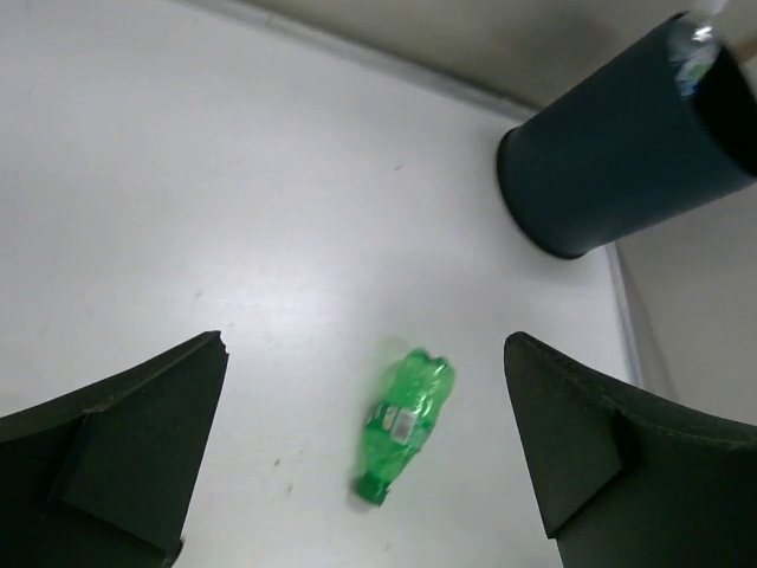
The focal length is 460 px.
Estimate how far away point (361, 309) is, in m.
0.52
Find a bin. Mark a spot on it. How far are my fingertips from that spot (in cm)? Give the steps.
Where the fingertips would meet: pixel (363, 341), depth ≈ 14.9 cm
Bin: pixel (615, 153), depth ≈ 54.6 cm
Ahead = object depth − fingertip depth = 54.6 − 14.9 = 39.7 cm
Right of the fingertips ≈ 28.4 cm
Down from the fingertips ≈ -17.9 cm
Total distance = √(ahead² + right² + down²) = √(39.7² + 28.4² + (-17.9)²) = 52.0 cm
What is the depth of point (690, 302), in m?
0.74
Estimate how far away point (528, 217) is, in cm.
67.0
